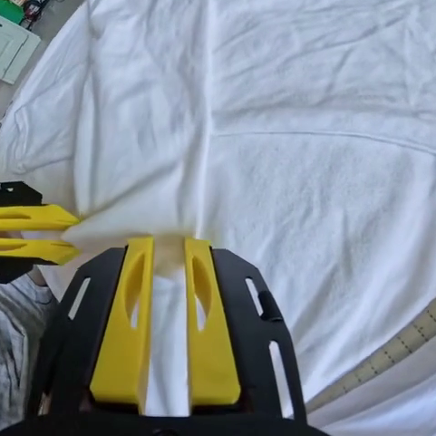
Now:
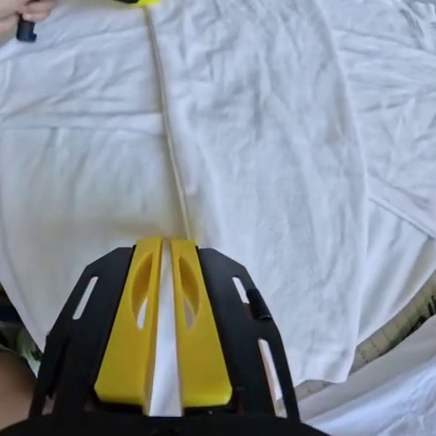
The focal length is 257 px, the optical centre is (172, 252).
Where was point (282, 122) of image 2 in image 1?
[269, 84]
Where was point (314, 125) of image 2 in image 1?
[307, 74]
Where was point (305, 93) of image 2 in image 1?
[289, 43]
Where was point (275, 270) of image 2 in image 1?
[291, 248]
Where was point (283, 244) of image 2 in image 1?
[295, 217]
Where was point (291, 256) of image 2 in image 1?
[307, 229]
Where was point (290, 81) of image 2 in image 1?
[269, 36]
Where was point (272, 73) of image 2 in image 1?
[248, 36]
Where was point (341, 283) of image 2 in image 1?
[375, 249]
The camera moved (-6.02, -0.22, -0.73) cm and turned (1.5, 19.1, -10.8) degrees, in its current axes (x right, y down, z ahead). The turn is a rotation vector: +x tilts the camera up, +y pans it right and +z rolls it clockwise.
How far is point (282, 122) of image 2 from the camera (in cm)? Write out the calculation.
Match in image 1: (269, 84)
Lens distortion: too large to triangulate
Depth ≈ 20.7 cm
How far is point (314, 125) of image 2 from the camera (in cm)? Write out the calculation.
Match in image 1: (307, 74)
Lens distortion: too large to triangulate
Depth ≈ 20.3 cm
